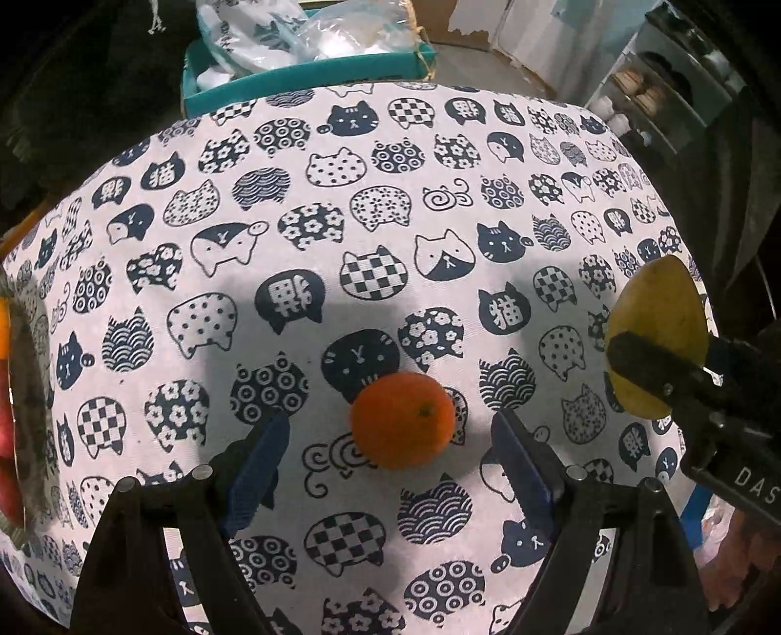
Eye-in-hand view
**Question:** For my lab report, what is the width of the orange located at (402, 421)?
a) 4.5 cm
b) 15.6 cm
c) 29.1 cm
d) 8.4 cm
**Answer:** a) 4.5 cm

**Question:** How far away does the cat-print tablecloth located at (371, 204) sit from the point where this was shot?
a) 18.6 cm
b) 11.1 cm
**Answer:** a) 18.6 cm

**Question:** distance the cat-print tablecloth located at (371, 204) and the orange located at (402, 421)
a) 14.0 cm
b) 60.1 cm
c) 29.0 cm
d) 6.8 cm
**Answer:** a) 14.0 cm

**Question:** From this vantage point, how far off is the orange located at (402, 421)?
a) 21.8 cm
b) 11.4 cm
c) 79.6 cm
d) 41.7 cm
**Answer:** b) 11.4 cm

